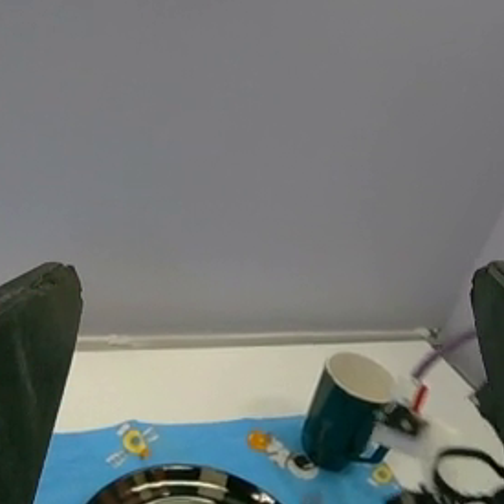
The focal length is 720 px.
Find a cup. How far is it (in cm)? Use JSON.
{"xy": [354, 391], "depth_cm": 73.7}
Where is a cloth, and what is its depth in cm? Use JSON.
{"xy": [259, 451], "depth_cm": 76.1}
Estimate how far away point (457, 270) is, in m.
1.12
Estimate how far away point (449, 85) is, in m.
0.92
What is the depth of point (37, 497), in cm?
61.0
